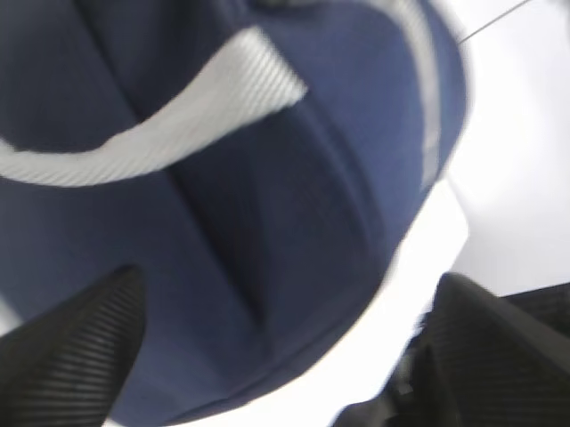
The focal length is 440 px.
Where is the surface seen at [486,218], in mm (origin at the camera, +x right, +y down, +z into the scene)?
(295, 28, 645)

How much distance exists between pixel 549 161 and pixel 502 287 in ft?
0.67

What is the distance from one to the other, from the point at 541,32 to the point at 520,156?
0.16 meters

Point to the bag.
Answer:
(268,249)

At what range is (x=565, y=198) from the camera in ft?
1.96

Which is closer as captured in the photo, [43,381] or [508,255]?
[43,381]

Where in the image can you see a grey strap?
(151, 133)

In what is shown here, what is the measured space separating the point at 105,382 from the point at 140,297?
2.4cm

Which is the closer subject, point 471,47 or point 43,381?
point 43,381

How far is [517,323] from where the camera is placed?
3.57 inches

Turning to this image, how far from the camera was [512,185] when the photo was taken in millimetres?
614

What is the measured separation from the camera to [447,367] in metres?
0.11

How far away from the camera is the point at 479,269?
2.165 feet

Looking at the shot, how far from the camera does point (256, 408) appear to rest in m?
0.28

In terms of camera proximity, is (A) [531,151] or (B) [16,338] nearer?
(B) [16,338]

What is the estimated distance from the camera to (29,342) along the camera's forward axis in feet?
0.25

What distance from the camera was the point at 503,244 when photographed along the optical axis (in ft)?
2.13

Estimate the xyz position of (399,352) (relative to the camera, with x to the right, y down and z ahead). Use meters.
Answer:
(0.105, 0.141, 0.404)
